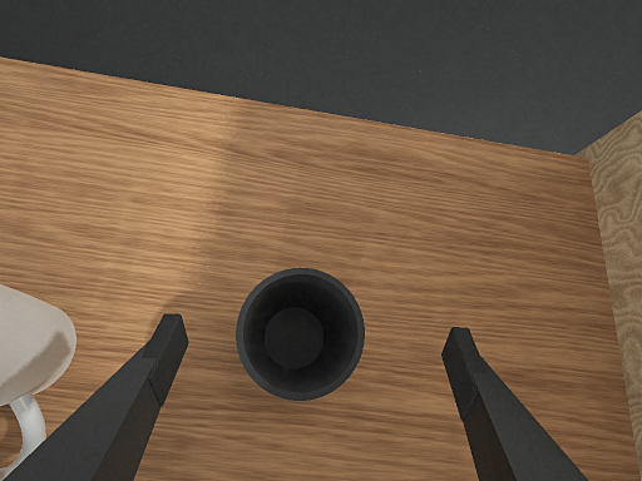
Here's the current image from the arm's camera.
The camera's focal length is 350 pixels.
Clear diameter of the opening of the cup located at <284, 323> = 57 mm
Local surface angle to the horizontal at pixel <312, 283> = 87 degrees
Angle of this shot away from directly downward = 19 degrees
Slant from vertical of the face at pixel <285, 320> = 90 degrees
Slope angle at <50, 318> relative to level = 84 degrees
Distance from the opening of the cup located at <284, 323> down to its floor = 73 mm
